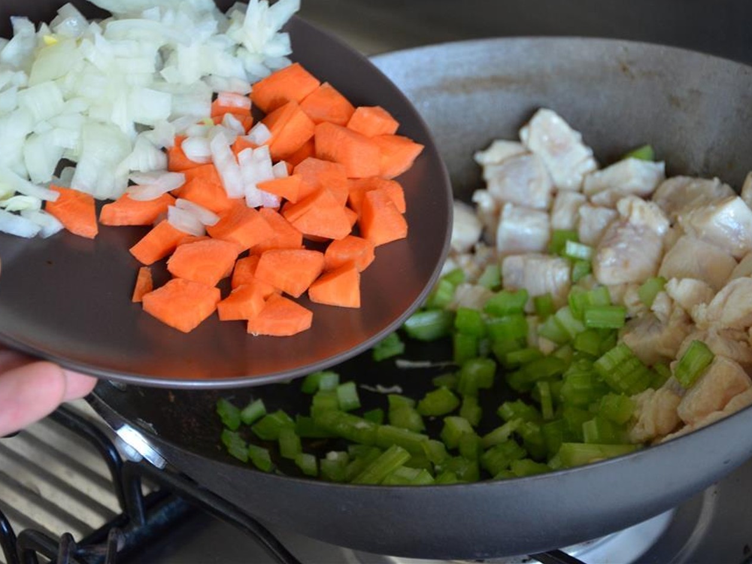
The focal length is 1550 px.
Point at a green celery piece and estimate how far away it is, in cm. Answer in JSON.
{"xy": [591, 452], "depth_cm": 52.9}
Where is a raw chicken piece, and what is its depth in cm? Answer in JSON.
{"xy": [631, 243], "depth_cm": 60.4}
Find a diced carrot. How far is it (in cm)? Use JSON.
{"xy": [182, 303], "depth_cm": 48.3}
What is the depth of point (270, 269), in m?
0.50
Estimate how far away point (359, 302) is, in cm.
50.4
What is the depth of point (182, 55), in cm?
53.7
